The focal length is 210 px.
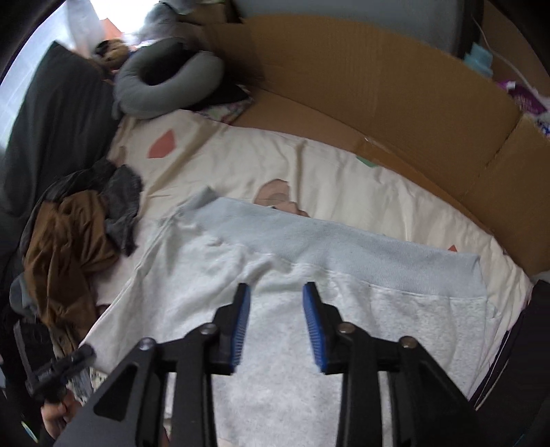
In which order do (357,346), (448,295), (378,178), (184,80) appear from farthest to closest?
1. (184,80)
2. (378,178)
3. (448,295)
4. (357,346)

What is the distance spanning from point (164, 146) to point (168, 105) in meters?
0.10

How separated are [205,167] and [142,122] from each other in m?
0.26

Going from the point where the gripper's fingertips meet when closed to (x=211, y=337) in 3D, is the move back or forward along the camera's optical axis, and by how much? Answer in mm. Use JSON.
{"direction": "back", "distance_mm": 56}

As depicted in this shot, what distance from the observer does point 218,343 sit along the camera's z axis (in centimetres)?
7.3

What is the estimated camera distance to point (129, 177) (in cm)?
36.4

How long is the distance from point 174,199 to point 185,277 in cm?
14.7

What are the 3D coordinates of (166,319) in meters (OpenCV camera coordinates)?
(-0.150, 0.119, 0.246)

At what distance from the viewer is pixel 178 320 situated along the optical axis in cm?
24.3

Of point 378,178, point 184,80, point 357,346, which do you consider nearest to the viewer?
point 357,346

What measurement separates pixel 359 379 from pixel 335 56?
0.39m

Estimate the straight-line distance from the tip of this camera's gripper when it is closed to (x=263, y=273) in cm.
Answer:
12.2

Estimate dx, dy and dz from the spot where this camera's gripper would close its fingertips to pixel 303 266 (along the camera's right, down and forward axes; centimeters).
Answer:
(3.1, 0.3, 11.4)

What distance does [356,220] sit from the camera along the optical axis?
25.4 centimetres

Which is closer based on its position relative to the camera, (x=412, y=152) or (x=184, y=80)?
(x=412, y=152)

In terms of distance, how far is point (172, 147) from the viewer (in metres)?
0.37

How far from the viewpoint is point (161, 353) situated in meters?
0.07

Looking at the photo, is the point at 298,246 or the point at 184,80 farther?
the point at 184,80

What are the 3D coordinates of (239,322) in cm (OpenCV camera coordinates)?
(-1.6, 4.0, 8.7)

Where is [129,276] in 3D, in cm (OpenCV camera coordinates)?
(-26.7, 8.0, 31.3)

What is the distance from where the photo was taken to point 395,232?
0.778ft

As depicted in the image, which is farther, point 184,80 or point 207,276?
point 184,80

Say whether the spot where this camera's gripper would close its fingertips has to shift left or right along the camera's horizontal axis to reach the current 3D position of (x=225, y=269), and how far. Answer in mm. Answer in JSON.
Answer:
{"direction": "left", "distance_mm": 64}

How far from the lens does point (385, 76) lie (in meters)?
0.21

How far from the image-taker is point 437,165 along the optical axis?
0.810 ft

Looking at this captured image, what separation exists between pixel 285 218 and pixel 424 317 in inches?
8.55

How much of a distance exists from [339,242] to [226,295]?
15.0 cm
